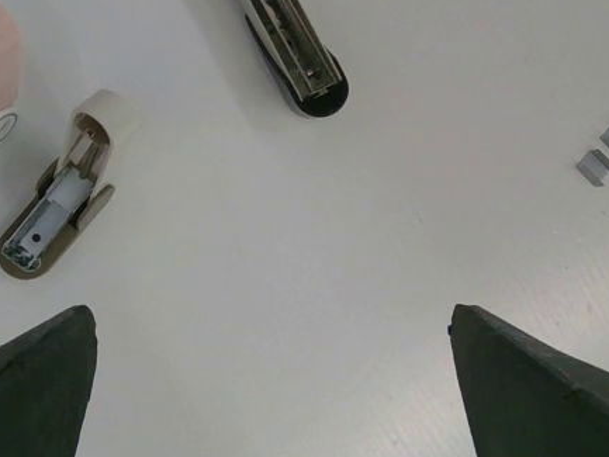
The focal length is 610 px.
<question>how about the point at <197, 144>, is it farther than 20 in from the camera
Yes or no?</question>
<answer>No</answer>
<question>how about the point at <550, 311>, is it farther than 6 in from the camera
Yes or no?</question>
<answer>Yes</answer>
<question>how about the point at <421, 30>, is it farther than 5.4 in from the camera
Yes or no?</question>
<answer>Yes</answer>
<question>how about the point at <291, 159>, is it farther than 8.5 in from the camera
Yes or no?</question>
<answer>Yes</answer>
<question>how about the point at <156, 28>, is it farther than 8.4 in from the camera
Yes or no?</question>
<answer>Yes</answer>
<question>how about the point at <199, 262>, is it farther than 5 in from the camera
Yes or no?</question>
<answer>Yes</answer>
